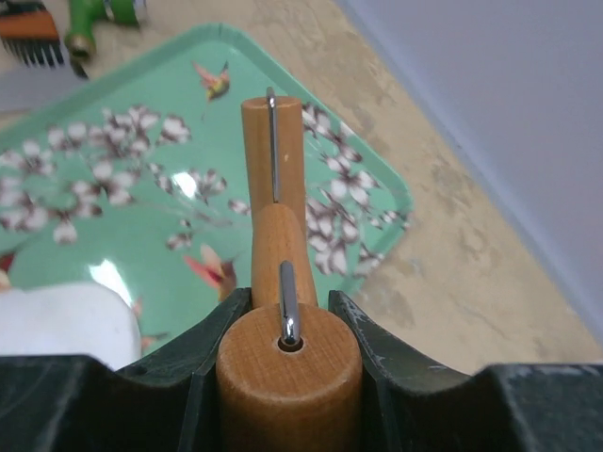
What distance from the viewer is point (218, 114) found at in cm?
42.5

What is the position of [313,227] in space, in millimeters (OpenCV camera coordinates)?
(11, 2, 407)

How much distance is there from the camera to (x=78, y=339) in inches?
12.00

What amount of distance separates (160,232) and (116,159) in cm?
8.1

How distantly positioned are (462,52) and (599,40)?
139 mm

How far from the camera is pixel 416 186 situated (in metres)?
0.466

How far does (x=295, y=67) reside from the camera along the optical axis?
1.577 feet

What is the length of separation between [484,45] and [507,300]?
27.6cm

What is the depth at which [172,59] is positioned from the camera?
43.1 centimetres

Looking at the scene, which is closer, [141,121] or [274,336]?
[274,336]

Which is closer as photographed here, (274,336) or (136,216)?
(274,336)

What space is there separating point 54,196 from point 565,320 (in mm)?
536

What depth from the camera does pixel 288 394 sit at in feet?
0.246

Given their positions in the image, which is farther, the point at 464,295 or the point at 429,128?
the point at 429,128

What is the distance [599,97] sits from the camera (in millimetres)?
373

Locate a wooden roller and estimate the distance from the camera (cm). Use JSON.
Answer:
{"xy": [274, 151], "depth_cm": 18.9}

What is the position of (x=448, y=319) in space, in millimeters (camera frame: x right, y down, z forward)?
(149, 95, 413)

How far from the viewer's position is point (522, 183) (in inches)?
18.69
